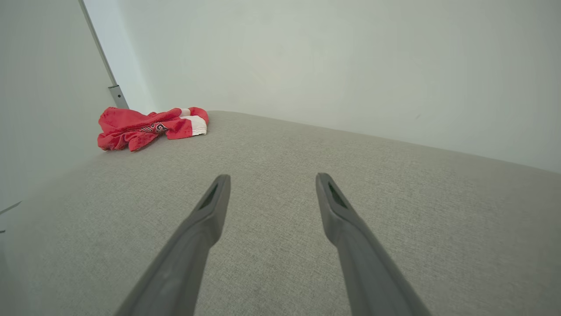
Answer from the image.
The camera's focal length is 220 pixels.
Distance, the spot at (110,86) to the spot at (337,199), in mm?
Estimated: 1206 mm.
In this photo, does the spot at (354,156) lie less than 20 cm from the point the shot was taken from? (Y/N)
N.
